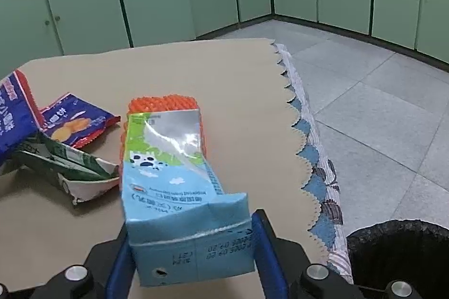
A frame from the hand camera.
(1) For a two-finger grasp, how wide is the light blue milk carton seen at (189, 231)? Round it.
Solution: 4 cm
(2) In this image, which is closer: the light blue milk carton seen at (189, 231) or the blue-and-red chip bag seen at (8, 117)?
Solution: the light blue milk carton
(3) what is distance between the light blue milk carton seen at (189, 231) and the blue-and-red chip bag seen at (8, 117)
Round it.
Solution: 22 cm
